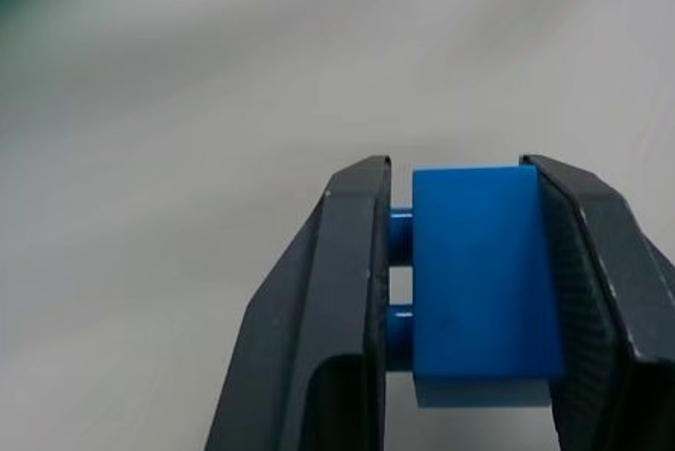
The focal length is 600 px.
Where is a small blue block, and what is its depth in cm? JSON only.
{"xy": [487, 331], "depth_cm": 7.6}
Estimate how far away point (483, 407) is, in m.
0.08
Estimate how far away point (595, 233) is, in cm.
7.2
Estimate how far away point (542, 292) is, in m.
0.08
